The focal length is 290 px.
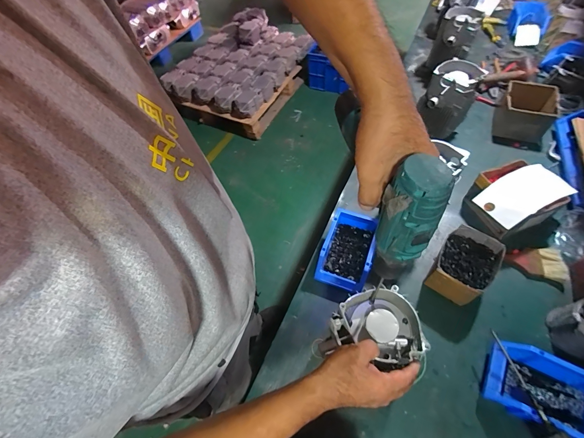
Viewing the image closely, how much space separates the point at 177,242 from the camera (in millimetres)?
243

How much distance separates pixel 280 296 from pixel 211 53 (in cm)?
200.1

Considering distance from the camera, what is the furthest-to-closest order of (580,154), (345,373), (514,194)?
1. (580,154)
2. (514,194)
3. (345,373)

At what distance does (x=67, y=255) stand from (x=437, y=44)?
128.0 cm

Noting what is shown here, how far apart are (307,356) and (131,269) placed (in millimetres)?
520

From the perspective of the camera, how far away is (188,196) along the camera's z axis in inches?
10.03

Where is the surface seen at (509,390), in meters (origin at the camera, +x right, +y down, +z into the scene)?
(0.428, 0.336, 0.566)

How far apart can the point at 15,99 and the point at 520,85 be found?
3.940 ft

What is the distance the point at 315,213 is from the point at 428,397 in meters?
1.196

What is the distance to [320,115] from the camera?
6.962 feet

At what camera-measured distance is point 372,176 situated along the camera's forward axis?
0.279 m

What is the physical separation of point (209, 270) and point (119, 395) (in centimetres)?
11.6

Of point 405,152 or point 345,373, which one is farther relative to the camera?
point 345,373

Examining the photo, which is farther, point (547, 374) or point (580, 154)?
point (580, 154)

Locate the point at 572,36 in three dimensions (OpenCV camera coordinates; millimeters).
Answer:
(1027, -668, 1054)

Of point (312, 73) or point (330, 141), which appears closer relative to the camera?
point (330, 141)

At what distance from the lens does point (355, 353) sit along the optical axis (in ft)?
1.286

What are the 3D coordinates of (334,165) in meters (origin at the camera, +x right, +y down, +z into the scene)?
(0.274, -0.346, 1.867)

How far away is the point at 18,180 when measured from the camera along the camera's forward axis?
5.35 inches

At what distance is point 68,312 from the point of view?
15.1cm

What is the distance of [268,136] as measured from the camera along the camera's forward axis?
204.8cm

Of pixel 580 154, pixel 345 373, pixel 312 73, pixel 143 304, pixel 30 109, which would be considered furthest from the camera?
pixel 312 73

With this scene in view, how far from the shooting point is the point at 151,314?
203 millimetres
